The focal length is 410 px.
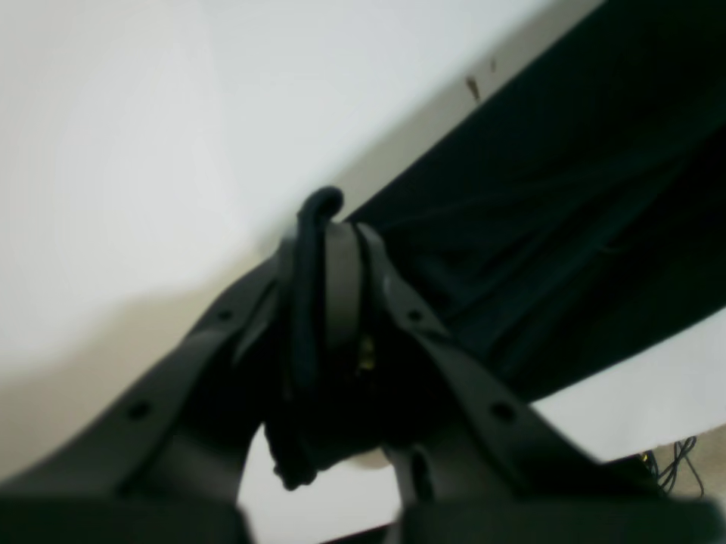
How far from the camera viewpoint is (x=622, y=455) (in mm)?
216

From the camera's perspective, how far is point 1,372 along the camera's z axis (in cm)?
25.2

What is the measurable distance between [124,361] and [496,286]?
0.217m

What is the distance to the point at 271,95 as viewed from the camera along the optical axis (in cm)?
18.7

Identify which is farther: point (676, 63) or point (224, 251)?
point (224, 251)

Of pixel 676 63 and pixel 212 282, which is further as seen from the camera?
pixel 212 282

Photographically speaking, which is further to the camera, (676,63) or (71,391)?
(71,391)

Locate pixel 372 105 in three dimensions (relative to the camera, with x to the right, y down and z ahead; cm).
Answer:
(0.4, -7.3, 18.3)

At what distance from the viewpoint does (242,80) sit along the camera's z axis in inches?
7.35

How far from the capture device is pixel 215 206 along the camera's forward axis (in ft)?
0.675

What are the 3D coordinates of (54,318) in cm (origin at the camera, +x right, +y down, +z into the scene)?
(-19.2, 2.9, 23.9)

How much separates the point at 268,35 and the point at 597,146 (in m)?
0.141

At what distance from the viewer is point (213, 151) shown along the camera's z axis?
0.198 meters

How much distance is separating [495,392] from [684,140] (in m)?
0.135

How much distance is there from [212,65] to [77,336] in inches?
7.16

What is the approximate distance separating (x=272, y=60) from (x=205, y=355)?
0.157 metres

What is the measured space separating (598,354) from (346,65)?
16.2 cm

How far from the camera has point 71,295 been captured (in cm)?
23.3

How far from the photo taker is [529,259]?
0.165 metres

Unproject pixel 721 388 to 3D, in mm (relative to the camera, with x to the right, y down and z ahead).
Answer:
(163, 53, 200)

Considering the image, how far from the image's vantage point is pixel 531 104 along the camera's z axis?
0.149 metres
